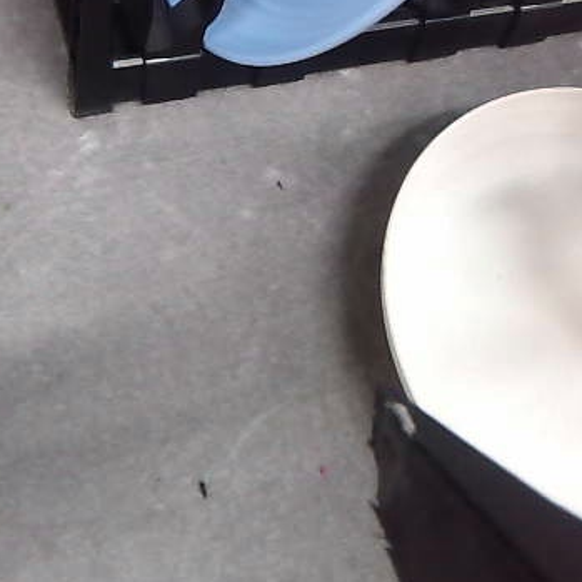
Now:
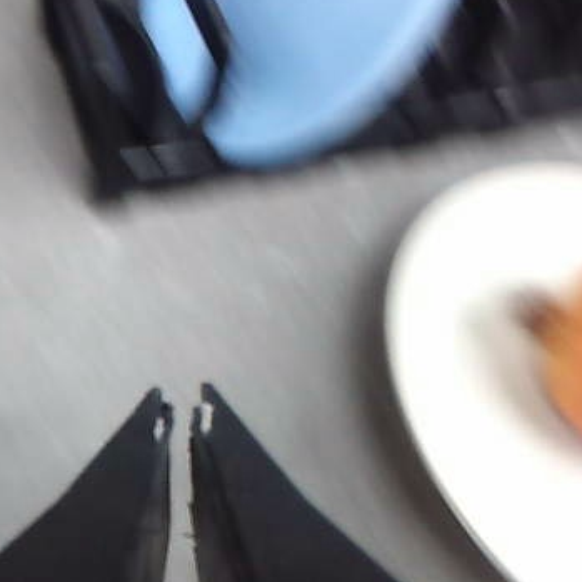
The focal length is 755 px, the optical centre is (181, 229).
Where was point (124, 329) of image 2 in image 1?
[108, 247]
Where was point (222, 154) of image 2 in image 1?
[223, 63]
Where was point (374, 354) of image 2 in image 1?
[365, 282]
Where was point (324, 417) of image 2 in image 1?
[308, 346]
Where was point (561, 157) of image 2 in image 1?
[580, 77]
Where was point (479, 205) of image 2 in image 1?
[489, 131]
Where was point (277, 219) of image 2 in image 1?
[275, 134]
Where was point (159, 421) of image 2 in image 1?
on the gripper
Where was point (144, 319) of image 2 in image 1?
[129, 237]
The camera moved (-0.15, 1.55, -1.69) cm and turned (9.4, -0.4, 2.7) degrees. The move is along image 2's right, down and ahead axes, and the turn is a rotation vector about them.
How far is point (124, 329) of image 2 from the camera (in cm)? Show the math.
In image 1: (108, 247)
Lens distortion: small
Without the rotation = (108, 247) rotated by (-9.4, 0.4, -2.7) degrees = (116, 376)
Shift in y = 376 - 329 = 47 px
Pixels from centre = 376 - 229 = 147 px
Depth = (focal length * move down - pixels from centre * move ahead) / shift = (755 * 1.55 - 147 * (-1.69)) / 47 = (1170.25 - (-248.43)) / 47 = 1418.68 / 47 = 30.2 cm
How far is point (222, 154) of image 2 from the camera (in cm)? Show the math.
In image 1: (223, 63)
Lens distortion: small
Without the rotation = (223, 63) rotated by (-9.4, 0.4, -2.7) degrees = (222, 187)
Shift in y = 187 - 154 = 33 px
Pixels from centre = 187 - 229 = -42 px
Depth = (focal length * move down - pixels from centre * move ahead) / shift = (755 * 1.55 - (-42) * (-1.69)) / 33 = (1170.25 - 70.98) / 33 = 1099.27 / 33 = 33.3 cm
